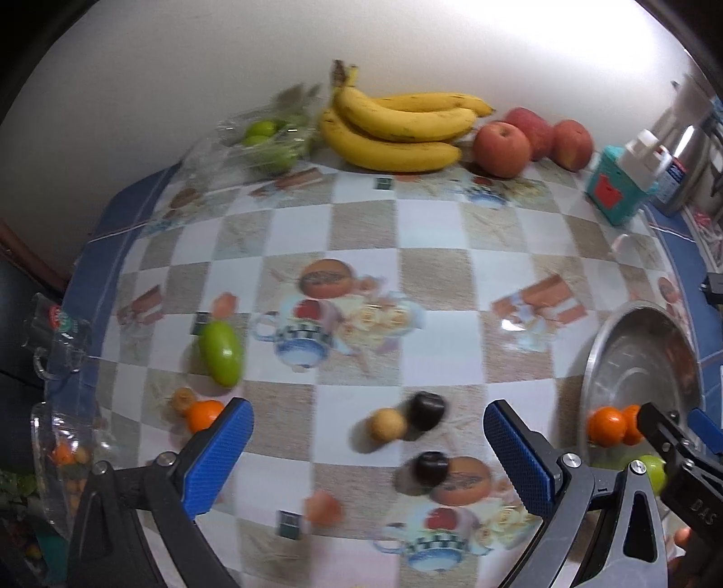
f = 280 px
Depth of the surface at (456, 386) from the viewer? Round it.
Approx. 20 centimetres.

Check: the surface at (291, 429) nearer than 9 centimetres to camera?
Nope.

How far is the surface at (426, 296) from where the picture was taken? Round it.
Approx. 23 centimetres.

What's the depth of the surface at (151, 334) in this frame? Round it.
Approx. 24 centimetres.

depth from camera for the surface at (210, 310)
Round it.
Approx. 24 centimetres.

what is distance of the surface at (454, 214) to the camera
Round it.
Approx. 25 centimetres.

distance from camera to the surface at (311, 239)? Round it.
Approx. 26 centimetres.

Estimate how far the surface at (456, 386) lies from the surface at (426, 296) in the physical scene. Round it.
Approx. 8 centimetres.

